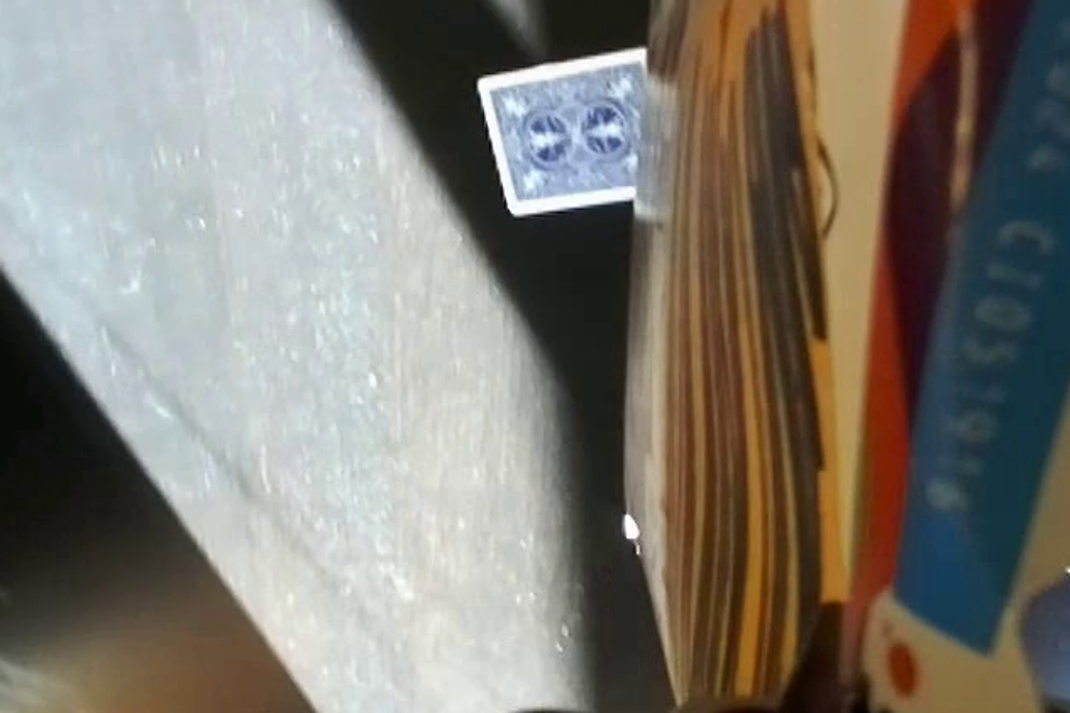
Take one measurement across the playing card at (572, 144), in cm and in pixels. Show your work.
True size ≈ 6.4 cm
Edge pixels: (560, 62), (582, 205)
Size in pixels = √((582 − 560)² + (205 − 62)²) = 145 px
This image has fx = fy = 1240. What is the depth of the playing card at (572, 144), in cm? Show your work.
Depth = focal length × true size ÷ size in pixels = 1240 × 6.4 ÷ 145 = 54.7 cm
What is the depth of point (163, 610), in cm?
86.8
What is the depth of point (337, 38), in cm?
59.8
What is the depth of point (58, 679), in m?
0.960
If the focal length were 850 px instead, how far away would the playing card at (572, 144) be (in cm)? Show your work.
Depth = focal length × true size ÷ size in pixels = 850 × 6.4 ÷ 145 = 37.5 cm
